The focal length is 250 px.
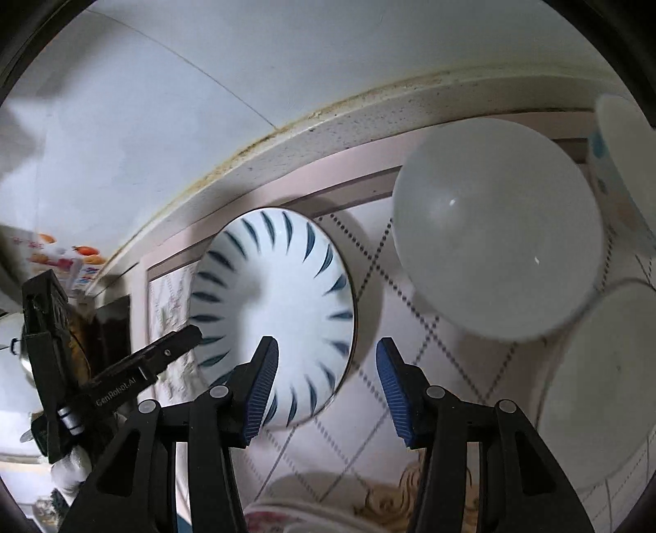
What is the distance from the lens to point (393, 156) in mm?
184

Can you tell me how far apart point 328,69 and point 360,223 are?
0.12 m

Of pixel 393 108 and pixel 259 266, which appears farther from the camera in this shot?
pixel 259 266

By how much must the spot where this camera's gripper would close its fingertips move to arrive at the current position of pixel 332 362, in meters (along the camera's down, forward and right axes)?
(0.028, 0.059, 0.004)

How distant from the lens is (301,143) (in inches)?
7.68

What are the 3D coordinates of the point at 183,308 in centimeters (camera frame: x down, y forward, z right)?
(3.9, 29.2, -18.7)

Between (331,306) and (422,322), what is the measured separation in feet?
0.23

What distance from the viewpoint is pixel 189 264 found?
0.30m

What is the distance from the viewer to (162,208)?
273 mm

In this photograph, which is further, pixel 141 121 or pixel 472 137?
pixel 141 121

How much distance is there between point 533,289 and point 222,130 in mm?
265

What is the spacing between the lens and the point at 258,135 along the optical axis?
0.19 m

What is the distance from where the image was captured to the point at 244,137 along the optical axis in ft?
0.62

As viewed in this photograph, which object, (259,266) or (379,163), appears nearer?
(379,163)

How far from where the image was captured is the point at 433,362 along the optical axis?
15.4 centimetres

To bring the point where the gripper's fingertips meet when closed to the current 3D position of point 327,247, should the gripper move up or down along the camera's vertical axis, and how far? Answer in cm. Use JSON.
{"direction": "up", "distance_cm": 6.1}

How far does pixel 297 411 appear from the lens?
0.20 meters

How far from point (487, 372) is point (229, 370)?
0.23 metres

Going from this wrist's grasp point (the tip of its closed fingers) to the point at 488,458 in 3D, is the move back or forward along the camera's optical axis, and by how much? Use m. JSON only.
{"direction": "back", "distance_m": 0.080}

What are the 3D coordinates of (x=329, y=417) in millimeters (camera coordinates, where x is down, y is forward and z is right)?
(111, 182, 3)

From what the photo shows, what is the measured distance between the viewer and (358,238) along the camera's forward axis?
192 mm

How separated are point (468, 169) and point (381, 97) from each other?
3.30 inches

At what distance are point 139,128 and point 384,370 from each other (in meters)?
0.25

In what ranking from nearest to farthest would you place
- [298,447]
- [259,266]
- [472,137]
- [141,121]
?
1. [472,137]
2. [141,121]
3. [298,447]
4. [259,266]

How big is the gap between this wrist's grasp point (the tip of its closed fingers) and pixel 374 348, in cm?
5.8

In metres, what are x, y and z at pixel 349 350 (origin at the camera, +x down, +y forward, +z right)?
(0.052, 0.178, 0.017)

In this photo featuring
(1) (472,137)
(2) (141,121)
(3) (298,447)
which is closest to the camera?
(1) (472,137)
